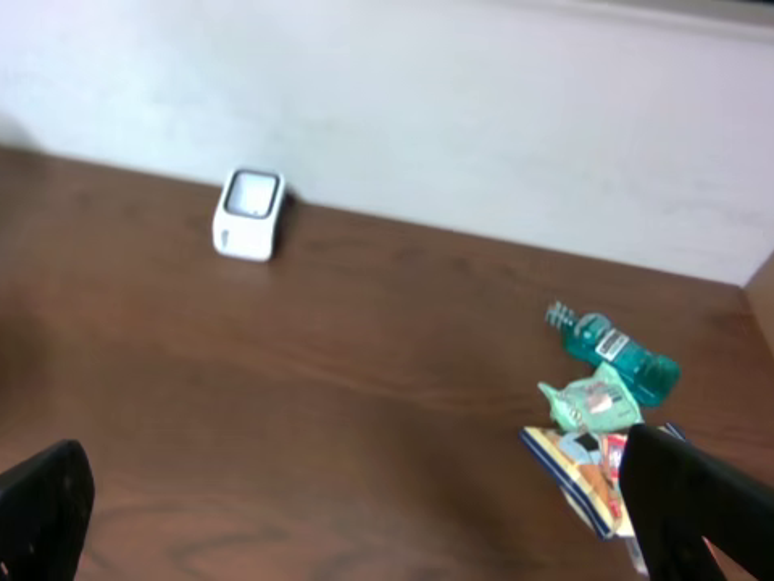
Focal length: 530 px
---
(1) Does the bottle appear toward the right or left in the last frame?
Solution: Right
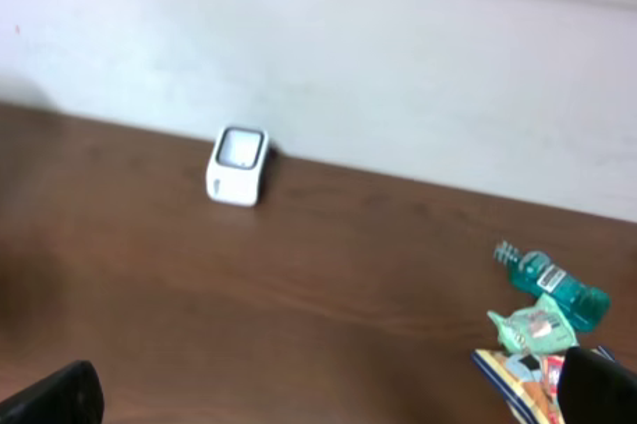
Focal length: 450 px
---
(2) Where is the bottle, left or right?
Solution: Right
